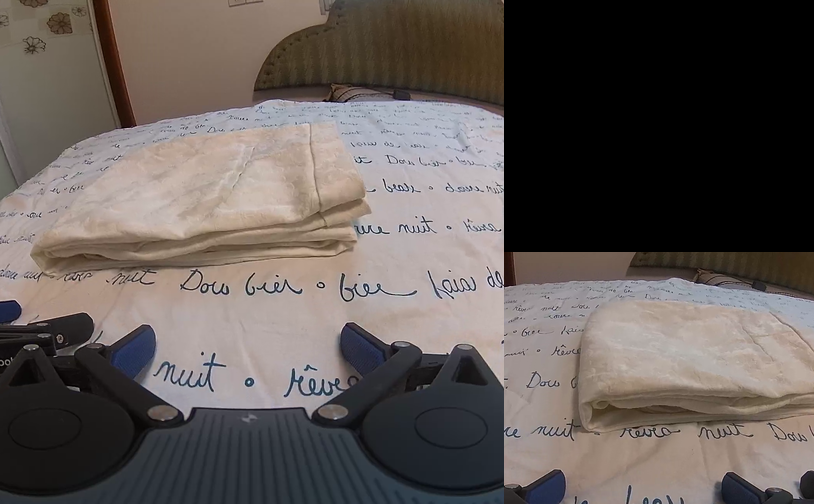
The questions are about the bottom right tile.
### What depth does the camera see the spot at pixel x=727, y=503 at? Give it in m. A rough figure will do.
Approx. 0.13 m

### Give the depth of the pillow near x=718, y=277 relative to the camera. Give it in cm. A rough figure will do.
Approx. 124 cm

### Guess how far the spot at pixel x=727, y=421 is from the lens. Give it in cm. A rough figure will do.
Approx. 20 cm

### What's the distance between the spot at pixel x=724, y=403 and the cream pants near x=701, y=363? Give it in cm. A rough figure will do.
Approx. 4 cm

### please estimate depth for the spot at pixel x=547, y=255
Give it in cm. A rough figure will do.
Approx. 129 cm

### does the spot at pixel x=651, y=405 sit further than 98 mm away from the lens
Yes

